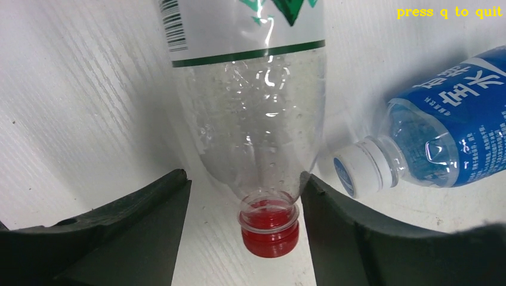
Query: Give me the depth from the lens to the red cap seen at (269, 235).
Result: Roughly 12.1 cm
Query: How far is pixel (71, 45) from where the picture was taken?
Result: Roughly 12.1 cm
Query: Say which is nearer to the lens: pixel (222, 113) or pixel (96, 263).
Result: Pixel (96, 263)
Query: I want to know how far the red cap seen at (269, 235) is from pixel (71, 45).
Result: Roughly 13.1 cm
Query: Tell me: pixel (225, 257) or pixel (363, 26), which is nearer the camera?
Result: Pixel (363, 26)
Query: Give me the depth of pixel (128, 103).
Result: Roughly 13.5 cm
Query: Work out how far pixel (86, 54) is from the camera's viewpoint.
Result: Roughly 12.4 cm
